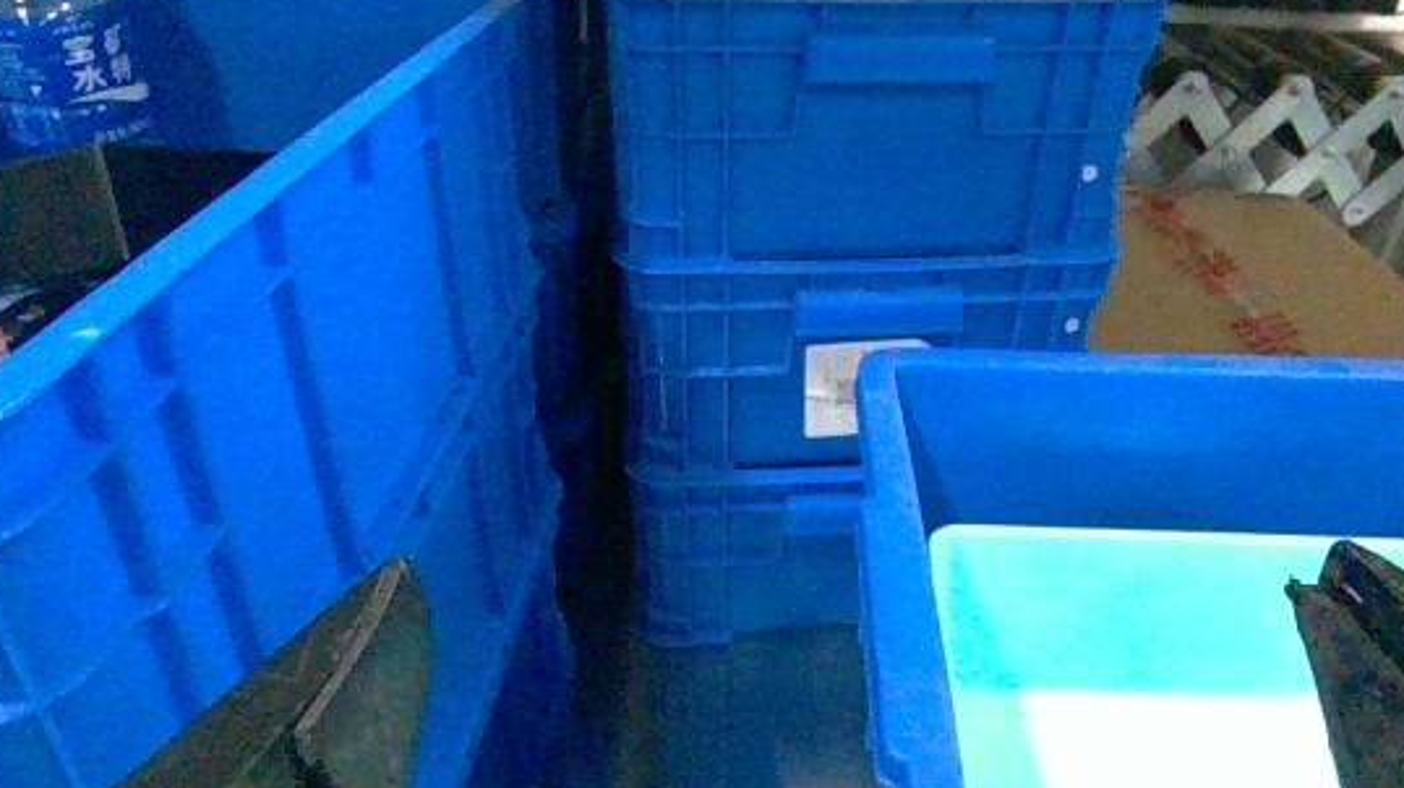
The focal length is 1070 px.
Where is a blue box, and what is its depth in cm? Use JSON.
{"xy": [820, 126], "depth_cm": 59.5}
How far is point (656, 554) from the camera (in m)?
0.750
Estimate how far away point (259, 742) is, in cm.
7.4
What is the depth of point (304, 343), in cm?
33.6
